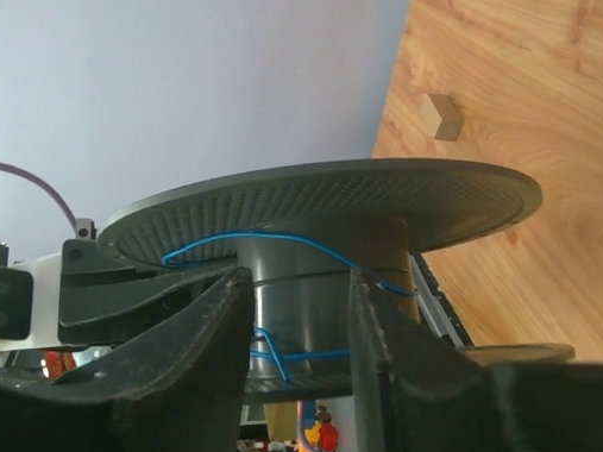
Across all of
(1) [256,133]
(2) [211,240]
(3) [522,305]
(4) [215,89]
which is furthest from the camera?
(1) [256,133]

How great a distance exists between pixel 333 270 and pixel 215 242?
0.06 meters

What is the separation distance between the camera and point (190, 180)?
31.03 inches

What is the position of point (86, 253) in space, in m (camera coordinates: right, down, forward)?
(-0.128, 0.016, 0.306)

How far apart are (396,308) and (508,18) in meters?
0.41

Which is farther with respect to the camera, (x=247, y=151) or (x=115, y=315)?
(x=247, y=151)

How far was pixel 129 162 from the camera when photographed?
0.75 m

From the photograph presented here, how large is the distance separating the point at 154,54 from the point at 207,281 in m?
0.49

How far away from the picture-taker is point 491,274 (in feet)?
1.47

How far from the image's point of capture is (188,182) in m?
0.79

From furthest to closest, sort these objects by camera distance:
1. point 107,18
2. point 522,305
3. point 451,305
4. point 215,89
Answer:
point 215,89
point 107,18
point 451,305
point 522,305

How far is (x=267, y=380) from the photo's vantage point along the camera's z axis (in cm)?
20.0

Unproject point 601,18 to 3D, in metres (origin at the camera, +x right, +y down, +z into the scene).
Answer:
(0.201, -0.139, 0.330)

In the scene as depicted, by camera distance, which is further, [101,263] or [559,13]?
[559,13]

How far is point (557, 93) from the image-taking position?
1.219 ft

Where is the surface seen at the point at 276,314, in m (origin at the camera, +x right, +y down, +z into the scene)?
(-0.010, 0.035, 0.206)

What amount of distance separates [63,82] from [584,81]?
0.61 meters

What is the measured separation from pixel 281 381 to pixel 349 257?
0.176ft

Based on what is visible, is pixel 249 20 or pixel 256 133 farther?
pixel 256 133

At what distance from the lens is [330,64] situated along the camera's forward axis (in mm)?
714

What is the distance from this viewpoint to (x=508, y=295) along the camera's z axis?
0.42 metres

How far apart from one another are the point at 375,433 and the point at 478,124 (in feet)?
1.43

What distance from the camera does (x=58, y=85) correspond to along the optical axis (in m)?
0.68
